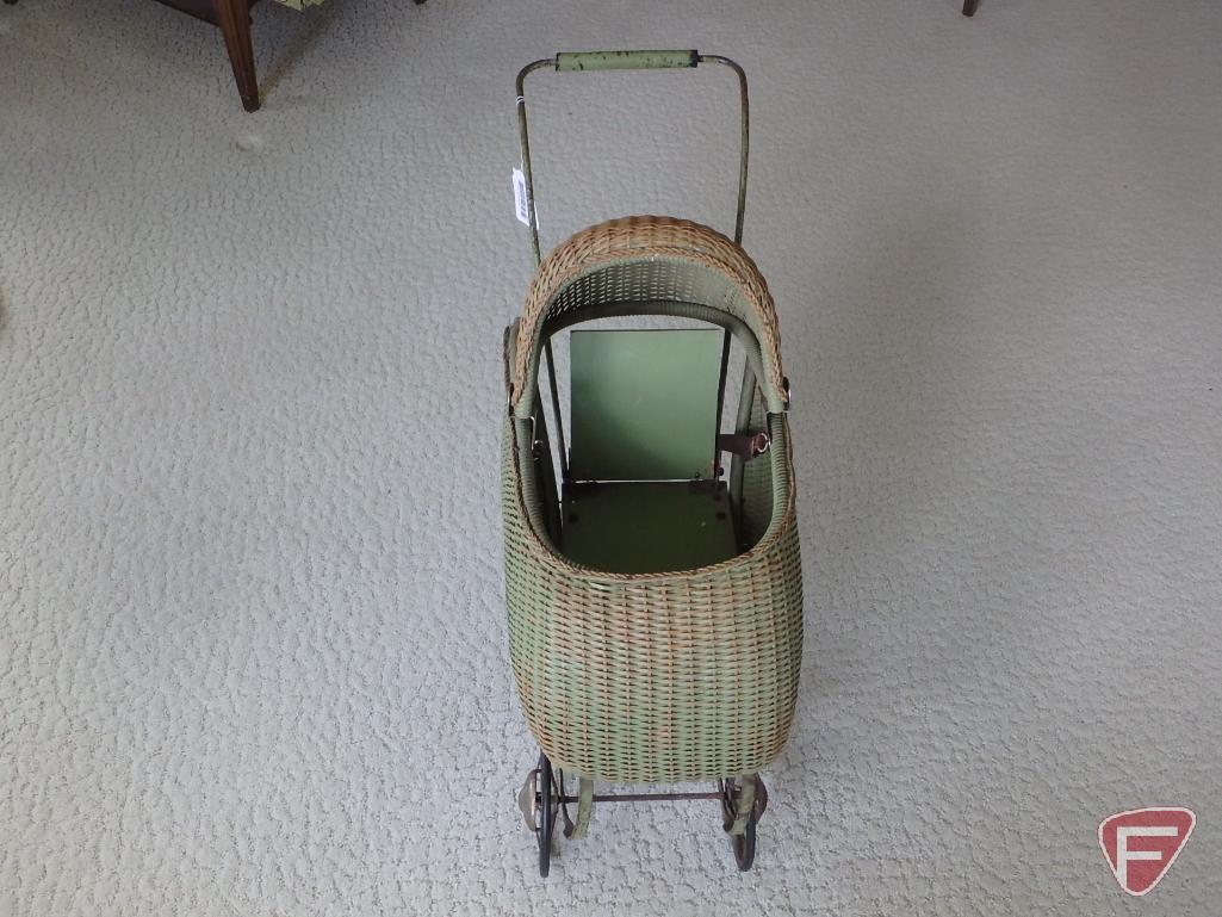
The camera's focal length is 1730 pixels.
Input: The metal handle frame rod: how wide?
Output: 0.8 feet
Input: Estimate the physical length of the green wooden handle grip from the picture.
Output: 0.5 feet
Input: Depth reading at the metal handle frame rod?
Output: 5.7 feet
